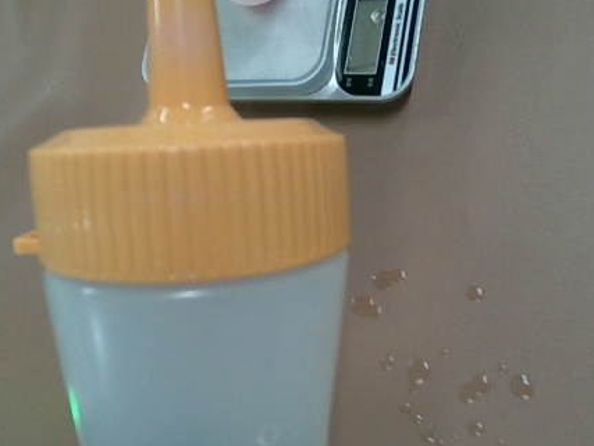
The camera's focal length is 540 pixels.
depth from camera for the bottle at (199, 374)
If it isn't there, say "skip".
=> 8.5 centimeters
